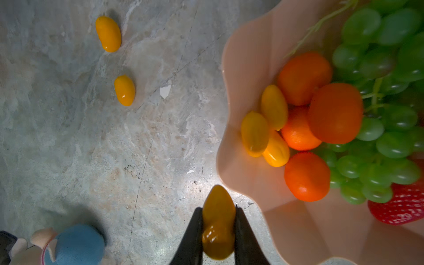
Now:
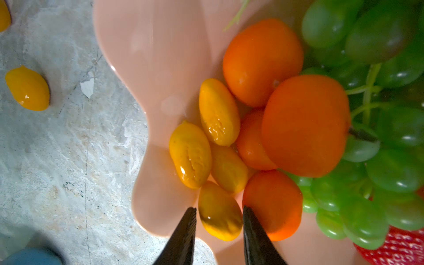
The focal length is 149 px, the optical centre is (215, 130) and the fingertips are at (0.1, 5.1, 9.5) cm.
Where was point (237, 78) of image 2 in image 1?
[289, 86]
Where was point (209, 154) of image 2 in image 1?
[267, 134]
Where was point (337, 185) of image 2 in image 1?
[356, 159]
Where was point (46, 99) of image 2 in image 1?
[132, 98]
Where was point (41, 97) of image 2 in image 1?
[130, 96]
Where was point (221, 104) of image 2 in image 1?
[279, 101]
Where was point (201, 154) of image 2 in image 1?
[262, 133]
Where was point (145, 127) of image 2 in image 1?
[203, 122]
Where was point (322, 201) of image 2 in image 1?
[345, 170]
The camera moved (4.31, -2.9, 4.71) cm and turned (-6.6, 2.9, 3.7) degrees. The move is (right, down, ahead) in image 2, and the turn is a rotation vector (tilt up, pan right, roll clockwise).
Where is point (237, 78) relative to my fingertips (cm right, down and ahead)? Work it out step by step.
Same point in image 1: (289, 86)
Lens distortion: small
With the camera's turn undone = (289, 86) rotated by (6.6, -2.9, -3.7) degrees = (279, 63)
Shift in x = 279 - 237 = 42 px
Pixels from centre = 279 - 215 = 64 px
Depth = (focal length * move right - pixels from centre * move ahead) / shift = (149 * 4.31 - 64 * 4.71) / 42 = (642.19 - 301.44) / 42 = 340.75 / 42 = 8.1 cm
Right of the camera = (x - centre x) * depth / focal length = (237 - 215) * 8.1 / 149 = 1.2 cm
Down from the camera = (y - centre y) * depth / focal length = (78 - 130) * 8.1 / 149 = -2.8 cm
From the fingertips = (right, down, depth) - fingertips = (1.2, -2.8, 8.1) - (0.1, 5.1, 9.5) = (1.1, -7.9, -1.4) cm
Between the fingers? no
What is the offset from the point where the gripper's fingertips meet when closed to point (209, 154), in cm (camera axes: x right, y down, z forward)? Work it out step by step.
Same point in image 1: (267, 134)
Lens distortion: small
With the camera's turn undone = (267, 134) rotated by (6.6, -2.9, -3.7) degrees = (258, 114)
Shift in x = 258 - 209 = 49 px
Pixels from centre = 258 - 215 = 43 px
Depth = (focal length * move right - pixels from centre * move ahead) / shift = (149 * 4.31 - 43 * 4.71) / 49 = (642.19 - 202.53) / 49 = 439.66 / 49 = 9.0 cm
Right of the camera ~ -0.3 cm
Down from the camera ~ 1.3 cm
From the fingertips = (right, down, depth) - fingertips = (-0.3, 1.3, 9.0) - (0.1, 5.1, 9.5) = (-0.4, -3.8, -0.5) cm
Between the fingers? no
